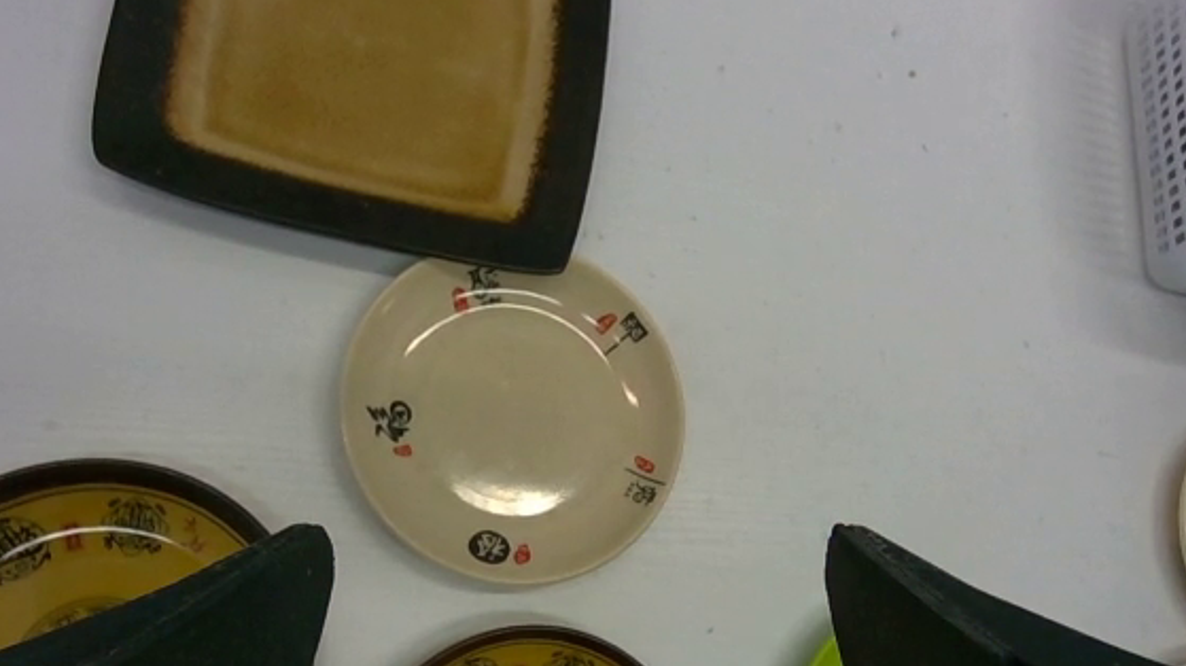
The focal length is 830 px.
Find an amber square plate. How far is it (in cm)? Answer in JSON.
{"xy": [387, 90], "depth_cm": 36.8}
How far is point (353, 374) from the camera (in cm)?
33.8
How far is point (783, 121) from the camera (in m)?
0.446
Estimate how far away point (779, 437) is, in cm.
41.0
